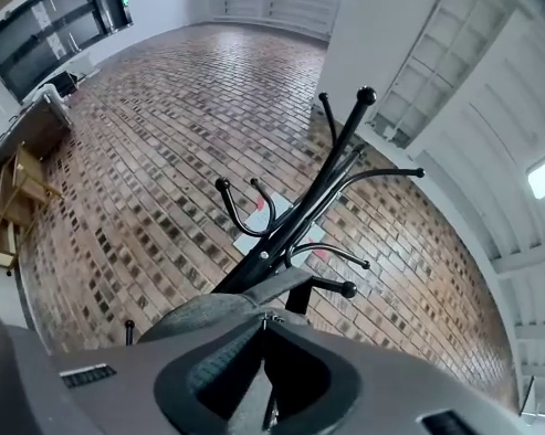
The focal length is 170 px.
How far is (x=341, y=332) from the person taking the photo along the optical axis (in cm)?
53.0

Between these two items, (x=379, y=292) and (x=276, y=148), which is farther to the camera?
(x=276, y=148)

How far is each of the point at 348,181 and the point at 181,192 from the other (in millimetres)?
687

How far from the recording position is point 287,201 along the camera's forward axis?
2.435 feet

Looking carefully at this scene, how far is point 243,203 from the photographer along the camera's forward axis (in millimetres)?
716

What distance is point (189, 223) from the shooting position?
2.153 ft

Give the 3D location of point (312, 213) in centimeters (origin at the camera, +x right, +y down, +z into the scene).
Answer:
(6.6, -0.7, 27.7)

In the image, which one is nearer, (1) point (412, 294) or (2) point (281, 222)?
(2) point (281, 222)

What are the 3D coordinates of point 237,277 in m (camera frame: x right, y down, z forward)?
(-0.051, 0.086, 0.227)

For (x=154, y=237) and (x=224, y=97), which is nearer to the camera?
(x=154, y=237)

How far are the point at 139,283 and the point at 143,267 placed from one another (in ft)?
0.215

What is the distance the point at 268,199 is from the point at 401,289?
2.473 feet

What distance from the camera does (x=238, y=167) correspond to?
79.4 centimetres

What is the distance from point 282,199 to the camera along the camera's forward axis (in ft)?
2.439

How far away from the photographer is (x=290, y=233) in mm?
255

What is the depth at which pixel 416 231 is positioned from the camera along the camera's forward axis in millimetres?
753

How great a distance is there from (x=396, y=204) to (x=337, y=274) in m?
0.543

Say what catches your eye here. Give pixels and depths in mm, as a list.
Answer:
- bag (207, 315): 111 mm
